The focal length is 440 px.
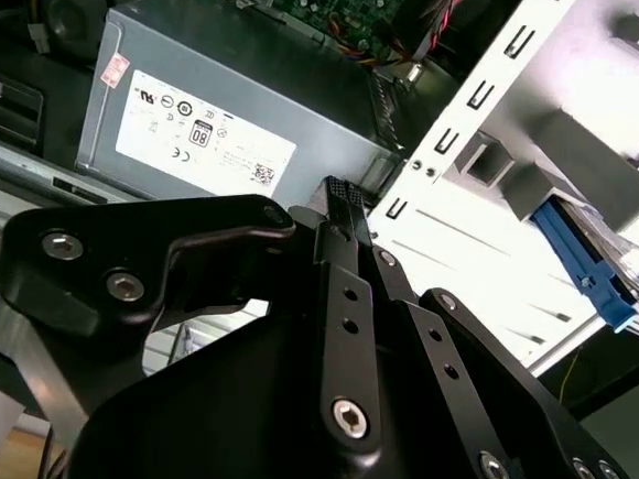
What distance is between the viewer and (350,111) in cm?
21.7

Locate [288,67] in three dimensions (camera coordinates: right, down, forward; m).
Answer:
(-0.016, -0.089, 0.224)

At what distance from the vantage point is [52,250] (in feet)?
0.232

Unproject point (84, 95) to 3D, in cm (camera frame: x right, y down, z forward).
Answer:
(-16.7, -10.2, 30.1)

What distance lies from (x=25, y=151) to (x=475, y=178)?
0.950ft

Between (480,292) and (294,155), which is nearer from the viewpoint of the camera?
(294,155)

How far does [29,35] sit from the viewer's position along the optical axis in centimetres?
30.7

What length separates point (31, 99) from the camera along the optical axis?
0.636 feet

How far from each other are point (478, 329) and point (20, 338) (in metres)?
0.101

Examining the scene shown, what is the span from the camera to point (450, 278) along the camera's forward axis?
1.455 ft

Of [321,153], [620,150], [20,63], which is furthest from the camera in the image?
[620,150]

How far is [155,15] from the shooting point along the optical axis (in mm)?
189

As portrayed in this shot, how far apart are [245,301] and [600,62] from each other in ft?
1.103

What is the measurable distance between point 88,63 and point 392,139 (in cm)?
25.3

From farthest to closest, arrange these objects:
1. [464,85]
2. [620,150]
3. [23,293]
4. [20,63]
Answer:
[620,150] → [20,63] → [464,85] → [23,293]

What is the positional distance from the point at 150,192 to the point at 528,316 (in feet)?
1.358

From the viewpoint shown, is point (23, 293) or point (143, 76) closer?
point (23, 293)

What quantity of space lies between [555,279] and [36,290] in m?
0.469

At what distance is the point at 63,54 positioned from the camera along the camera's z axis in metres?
0.317

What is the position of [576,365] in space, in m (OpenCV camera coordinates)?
(0.973, 0.475, 1.664)

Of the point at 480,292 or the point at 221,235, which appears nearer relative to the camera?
the point at 221,235

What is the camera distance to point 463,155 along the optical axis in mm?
335

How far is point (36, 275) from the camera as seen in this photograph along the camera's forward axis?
0.066m
